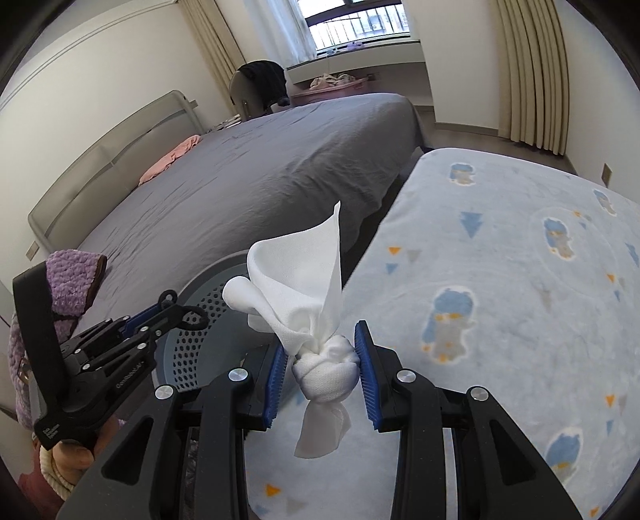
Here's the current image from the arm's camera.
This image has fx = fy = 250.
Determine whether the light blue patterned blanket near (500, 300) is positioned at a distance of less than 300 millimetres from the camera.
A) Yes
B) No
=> A
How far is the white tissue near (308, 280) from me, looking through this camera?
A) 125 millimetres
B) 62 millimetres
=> A
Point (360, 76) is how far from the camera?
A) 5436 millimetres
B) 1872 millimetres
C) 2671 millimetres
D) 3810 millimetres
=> B
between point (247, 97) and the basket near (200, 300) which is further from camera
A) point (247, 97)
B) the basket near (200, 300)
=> A
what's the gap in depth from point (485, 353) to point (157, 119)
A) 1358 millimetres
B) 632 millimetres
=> A
